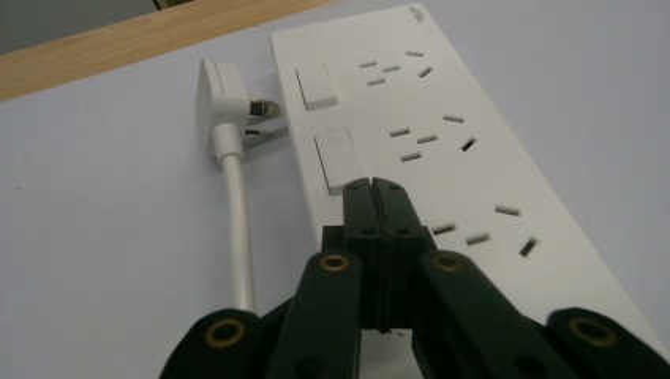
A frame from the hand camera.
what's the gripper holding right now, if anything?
The gripper's jaws are closed and don't appear to be holding anything.
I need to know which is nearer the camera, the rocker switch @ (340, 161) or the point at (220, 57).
The rocker switch @ (340, 161) is nearer the lens.
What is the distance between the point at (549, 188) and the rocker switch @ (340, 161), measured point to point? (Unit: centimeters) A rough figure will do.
Looks like 7 cm.
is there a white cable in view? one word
Yes
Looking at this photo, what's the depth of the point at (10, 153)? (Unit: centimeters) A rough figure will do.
The depth is 18 cm.
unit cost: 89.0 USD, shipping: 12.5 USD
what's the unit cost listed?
89.0 USD
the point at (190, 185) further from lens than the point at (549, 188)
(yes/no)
Yes.
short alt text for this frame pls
Robot gripper over a power strip
